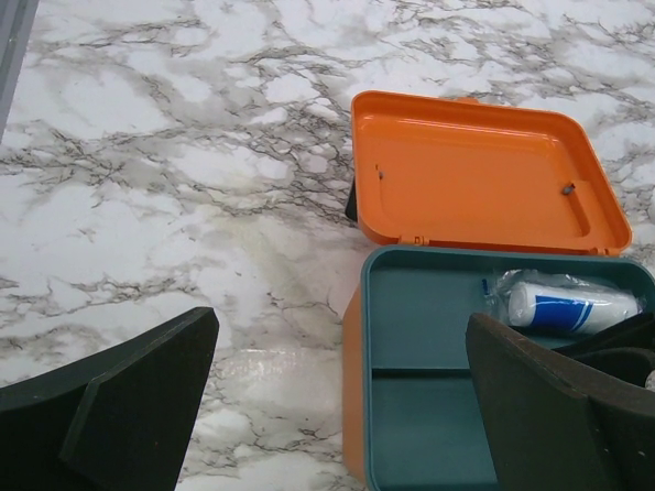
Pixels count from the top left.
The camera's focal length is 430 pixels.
side offset from the fingertips to the dark teal tray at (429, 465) = 5.2 cm right
the lid left-right relation to gripper = Right
